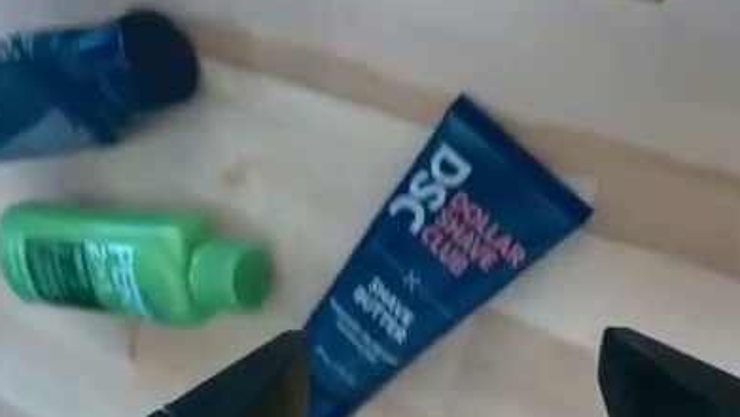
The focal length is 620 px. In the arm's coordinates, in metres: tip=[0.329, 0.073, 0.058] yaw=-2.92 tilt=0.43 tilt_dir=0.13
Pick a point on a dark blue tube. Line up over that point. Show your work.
Dark blue tube: pixel (441, 262)
Spot straight below the gripper: (552, 259)
Gap right in the picture ≈ -0.027 m
Gap up in the picture ≈ 0.000 m
Picture right, in the arm's axes = (cos(yaw), sin(yaw)) = (cos(-2.92), sin(-2.92)) = (-0.976, -0.220)
Picture up, in the arm's axes = (-sin(yaw), cos(yaw)) = (0.220, -0.976)
Move = gap right * picture right + gap up * picture up = -0.027 * (-0.976, -0.220) + 0.000 * (0.220, -0.976) = (0.026, 0.006) m
New position = tip + move = (0.329, 0.073) + (0.026, 0.006) = (0.355, 0.079) m
Distance to move = sqrt(0.026^2 + 0.006^2) = 0.027 m
Lined up already (within 0.02 m)? 0.027 >= 0.02, so no
